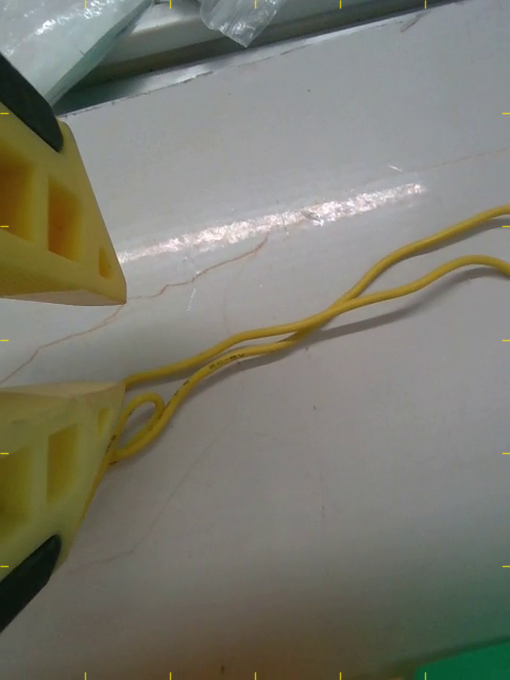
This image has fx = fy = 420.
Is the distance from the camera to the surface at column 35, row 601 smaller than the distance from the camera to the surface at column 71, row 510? no
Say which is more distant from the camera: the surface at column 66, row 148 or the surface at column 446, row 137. the surface at column 446, row 137
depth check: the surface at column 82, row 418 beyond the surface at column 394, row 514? no
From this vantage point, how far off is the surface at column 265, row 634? about 11.6 centimetres
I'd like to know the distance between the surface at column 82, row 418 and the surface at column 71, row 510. about 1.5 centimetres
